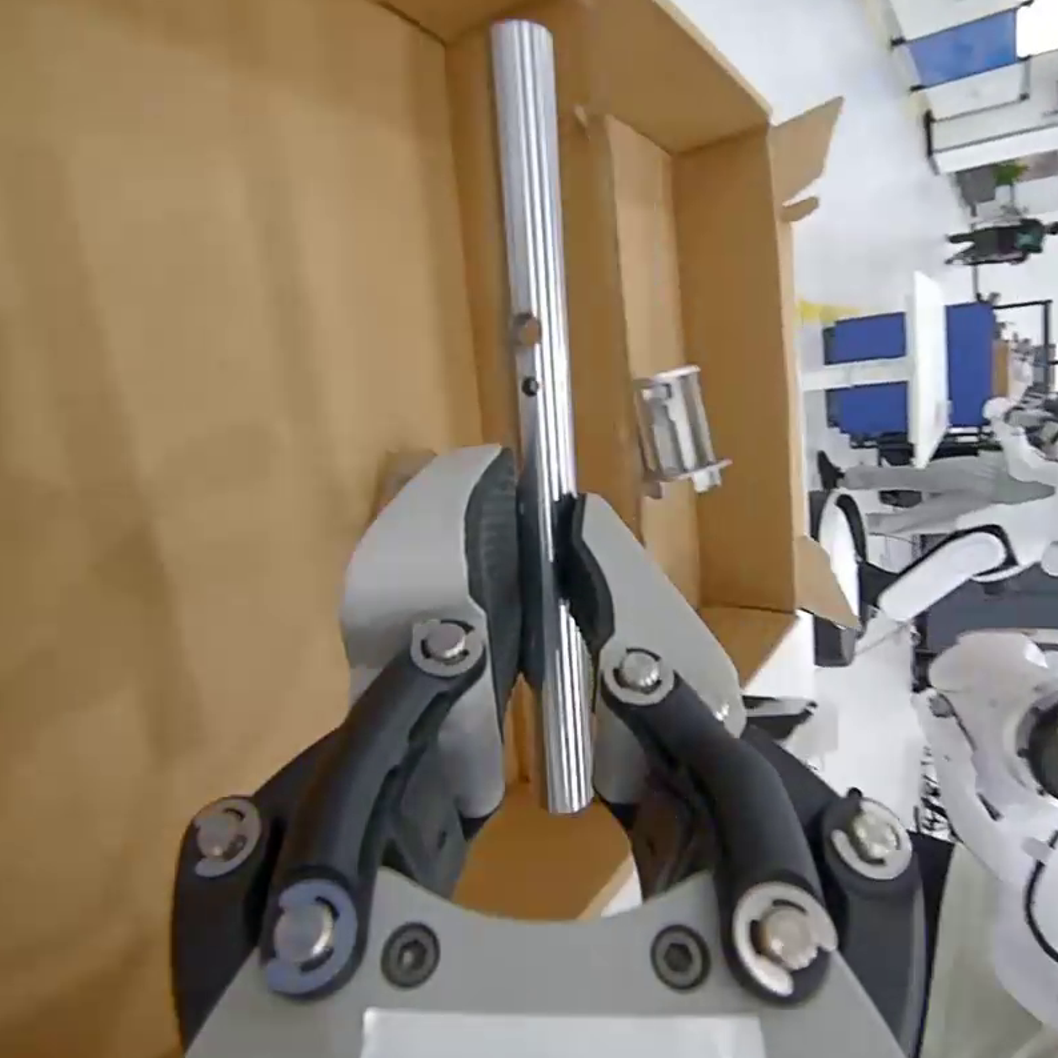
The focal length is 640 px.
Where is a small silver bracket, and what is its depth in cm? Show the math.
Pixel: (674, 435)
Edge pixels: (656, 373), (690, 483)
Size in the image = √((690 - 656)² + (483 - 373)²) = 115 px
Physical size ≈ 5.8 cm
Distance from the camera = focal length × physical size / size in the image = 640 × 5.8 / 115 = 32.3 cm
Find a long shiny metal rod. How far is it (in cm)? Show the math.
Pixel: (527, 196)
Edge pixels: (519, 18), (567, 814)
Size in the image = √((567 - 519)² + (814 - 18)²) = 797 px
Physical size ≈ 15.9 cm
Distance from the camera = focal length × physical size / size in the image = 640 × 15.9 / 797 = 12.8 cm
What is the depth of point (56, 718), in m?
0.142
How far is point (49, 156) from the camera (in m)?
0.138
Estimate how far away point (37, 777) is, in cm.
13.8
